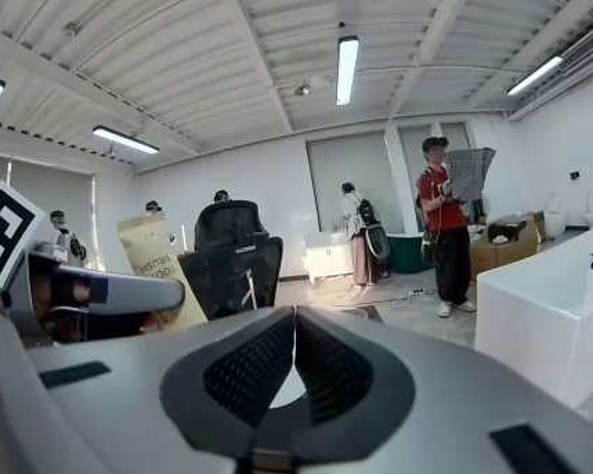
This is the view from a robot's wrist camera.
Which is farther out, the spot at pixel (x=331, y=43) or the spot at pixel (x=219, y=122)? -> spot at pixel (x=219, y=122)
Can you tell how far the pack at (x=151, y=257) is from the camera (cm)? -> 18
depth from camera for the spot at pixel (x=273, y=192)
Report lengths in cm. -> 378
